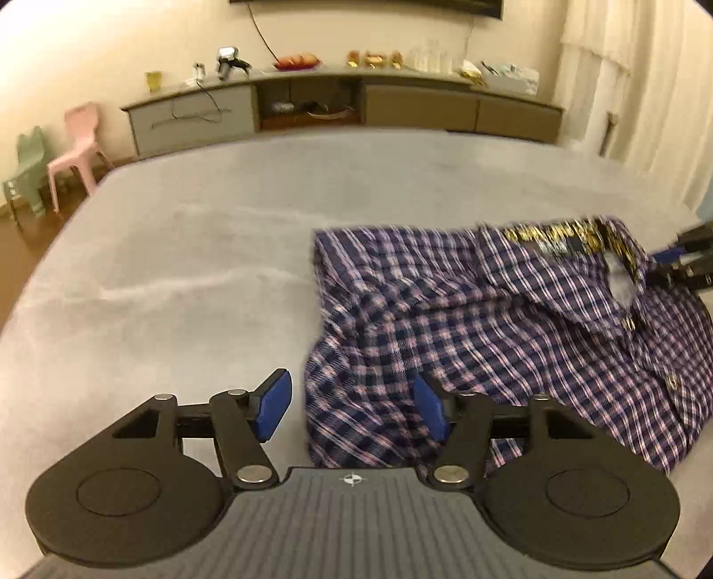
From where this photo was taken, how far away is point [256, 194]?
Roughly 33.9 cm.
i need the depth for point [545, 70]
About 154.6 cm.
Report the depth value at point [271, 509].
Close to 5.1 cm.
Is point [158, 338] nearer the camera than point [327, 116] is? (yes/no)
yes
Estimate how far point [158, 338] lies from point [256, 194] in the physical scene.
Around 20.1 cm.
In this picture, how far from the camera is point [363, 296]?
Around 19.4 cm.
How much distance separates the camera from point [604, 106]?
That's 130.5 cm.
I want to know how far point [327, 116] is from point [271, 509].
Roughly 161.7 cm.
